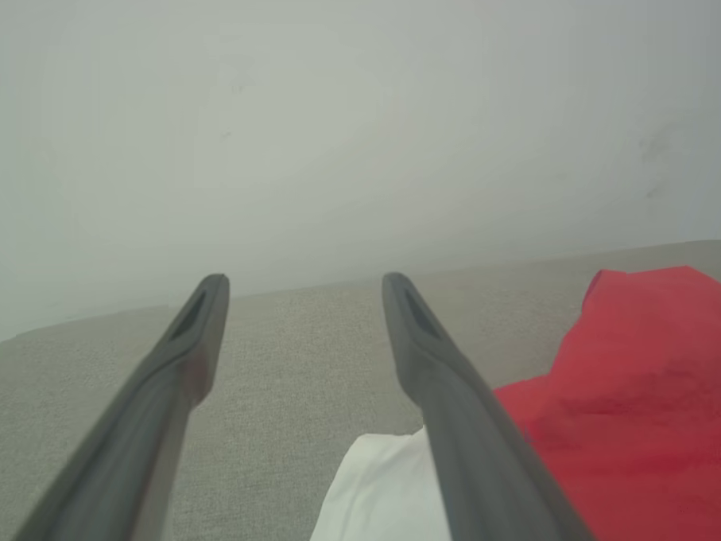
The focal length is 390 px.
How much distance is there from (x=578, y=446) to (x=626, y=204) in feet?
2.210

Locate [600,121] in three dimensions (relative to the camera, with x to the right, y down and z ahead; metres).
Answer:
(0.411, -0.257, 0.694)

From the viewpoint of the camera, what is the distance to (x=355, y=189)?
0.647m

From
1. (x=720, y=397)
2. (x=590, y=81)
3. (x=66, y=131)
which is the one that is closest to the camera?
(x=720, y=397)

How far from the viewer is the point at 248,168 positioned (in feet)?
1.952

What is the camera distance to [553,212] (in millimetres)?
750

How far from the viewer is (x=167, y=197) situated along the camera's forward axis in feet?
1.923

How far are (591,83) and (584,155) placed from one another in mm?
120

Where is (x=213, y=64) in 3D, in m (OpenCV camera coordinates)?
(-0.209, -0.295, 0.525)

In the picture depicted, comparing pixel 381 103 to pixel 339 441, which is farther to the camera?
pixel 381 103

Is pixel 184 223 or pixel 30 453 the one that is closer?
pixel 30 453

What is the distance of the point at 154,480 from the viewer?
60 mm

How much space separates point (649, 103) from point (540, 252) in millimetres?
312

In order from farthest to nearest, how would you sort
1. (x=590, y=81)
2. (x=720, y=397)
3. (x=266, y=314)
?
1. (x=590, y=81)
2. (x=266, y=314)
3. (x=720, y=397)

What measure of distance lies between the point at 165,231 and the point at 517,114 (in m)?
0.609

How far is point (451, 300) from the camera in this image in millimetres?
444

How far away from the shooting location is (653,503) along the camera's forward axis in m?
0.232

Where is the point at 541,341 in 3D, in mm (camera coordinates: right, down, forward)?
(162, 64, 369)

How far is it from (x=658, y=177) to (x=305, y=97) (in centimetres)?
67.6

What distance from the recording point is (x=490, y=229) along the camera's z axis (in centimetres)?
73.5

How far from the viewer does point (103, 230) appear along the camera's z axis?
0.584 meters

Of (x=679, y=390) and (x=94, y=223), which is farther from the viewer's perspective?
(x=94, y=223)

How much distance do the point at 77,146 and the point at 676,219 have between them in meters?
1.091
